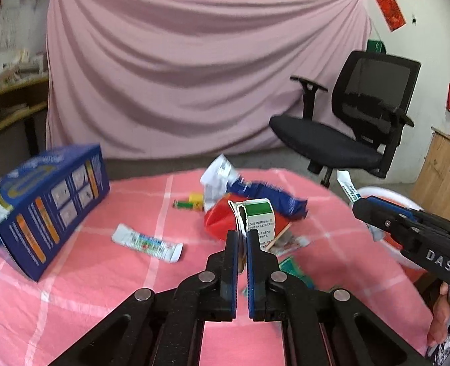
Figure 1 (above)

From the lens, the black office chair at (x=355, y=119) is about 85.7 centimetres away.
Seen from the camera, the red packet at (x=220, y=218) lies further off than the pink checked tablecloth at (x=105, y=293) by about 8.3 centimetres.
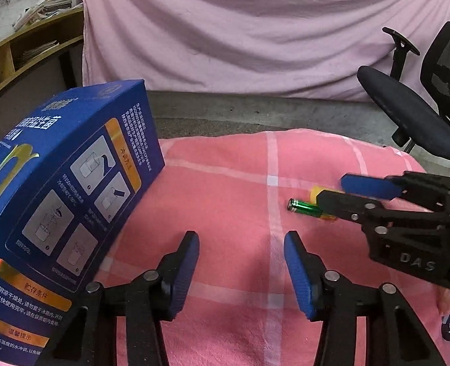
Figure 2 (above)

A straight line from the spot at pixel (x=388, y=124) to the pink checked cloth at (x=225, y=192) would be 129.1 centimetres long.
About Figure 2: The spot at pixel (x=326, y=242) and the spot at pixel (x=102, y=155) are 15.1 centimetres apart.
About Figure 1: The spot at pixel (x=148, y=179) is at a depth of 34.1 centimetres.
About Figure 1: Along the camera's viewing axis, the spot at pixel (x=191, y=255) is 20.5 centimetres out.
